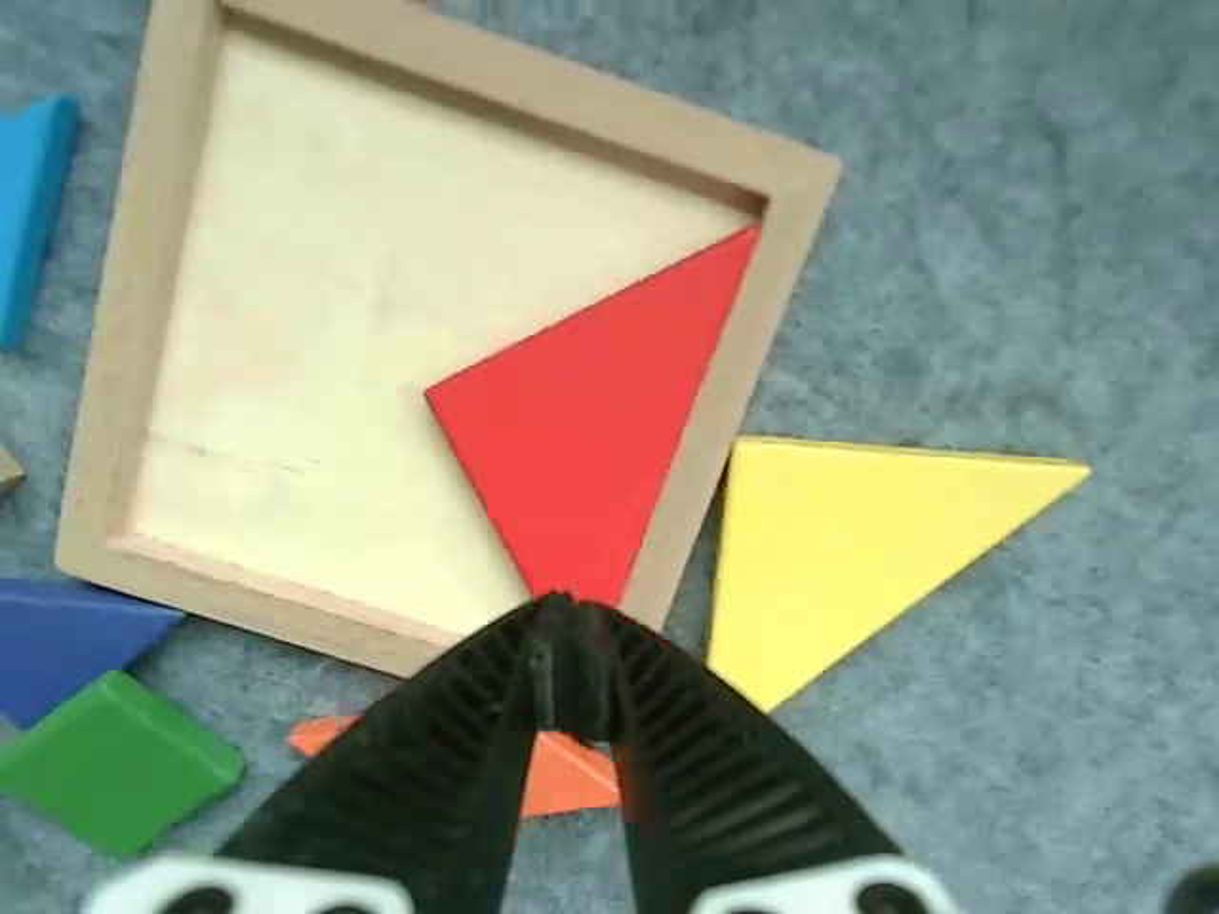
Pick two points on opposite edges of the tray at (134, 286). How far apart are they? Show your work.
Actual size: about 12.1 cm
Edges: (322, 651), (510, 40)
Apparent size = sqrt((510 - 322)^2 + (651 - 40)^2) = 639 px
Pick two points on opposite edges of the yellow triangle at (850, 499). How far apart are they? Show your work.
Actual size: about 3.9 cm
Edges: (807, 441), (922, 597)
Apparent size = sqrt((922 - 807)^2 + (597 - 441)^2) = 194 px
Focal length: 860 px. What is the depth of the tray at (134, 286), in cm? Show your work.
Distance from the camera = focal length * actual size / apparent size = 860 * 12.1 / 639 = 16.3 cm
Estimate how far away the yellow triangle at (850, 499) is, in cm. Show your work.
Distance from the camera = focal length * actual size / apparent size = 860 * 3.9 / 194 = 17.3 cm
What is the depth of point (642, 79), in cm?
15.5
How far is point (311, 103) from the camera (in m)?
0.156
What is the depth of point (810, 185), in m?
0.150
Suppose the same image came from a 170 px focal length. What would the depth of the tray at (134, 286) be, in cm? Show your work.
Distance from the camera = focal length * actual size / apparent size = 170 * 12.1 / 639 = 3.2 cm
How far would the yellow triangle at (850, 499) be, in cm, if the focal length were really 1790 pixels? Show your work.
Distance from the camera = focal length * actual size / apparent size = 1790 * 3.9 / 194 = 36.0 cm
